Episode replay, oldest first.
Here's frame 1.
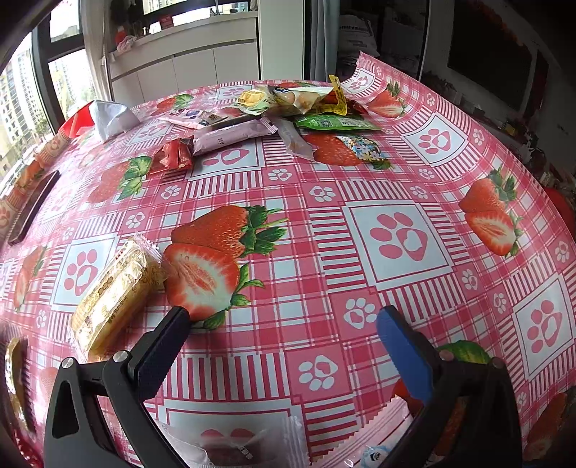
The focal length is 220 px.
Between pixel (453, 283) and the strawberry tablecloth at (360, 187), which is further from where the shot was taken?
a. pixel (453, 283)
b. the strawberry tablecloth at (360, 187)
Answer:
b
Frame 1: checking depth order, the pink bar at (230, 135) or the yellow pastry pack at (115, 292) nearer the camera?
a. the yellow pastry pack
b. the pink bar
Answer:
a
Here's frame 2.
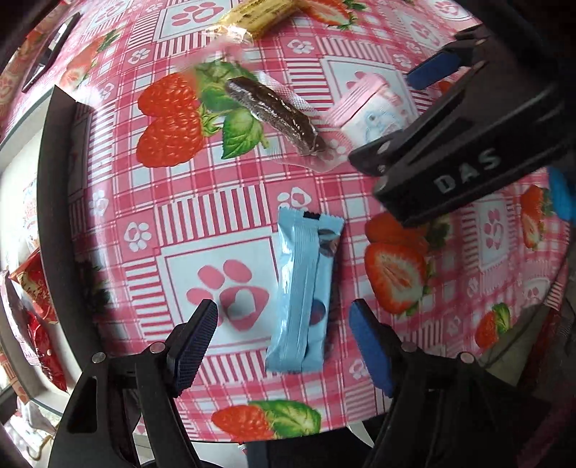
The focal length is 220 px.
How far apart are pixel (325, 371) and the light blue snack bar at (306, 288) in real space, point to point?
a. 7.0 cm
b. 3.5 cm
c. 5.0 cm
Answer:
a
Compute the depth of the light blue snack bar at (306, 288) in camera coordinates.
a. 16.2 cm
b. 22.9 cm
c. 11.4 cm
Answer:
c
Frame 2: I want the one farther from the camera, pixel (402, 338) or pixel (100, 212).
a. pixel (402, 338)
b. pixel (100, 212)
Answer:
a
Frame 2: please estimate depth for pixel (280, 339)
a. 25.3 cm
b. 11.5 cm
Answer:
b
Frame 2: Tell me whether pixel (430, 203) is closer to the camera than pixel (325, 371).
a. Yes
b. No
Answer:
a
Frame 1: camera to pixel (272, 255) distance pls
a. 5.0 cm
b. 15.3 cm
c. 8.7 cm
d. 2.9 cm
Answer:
b
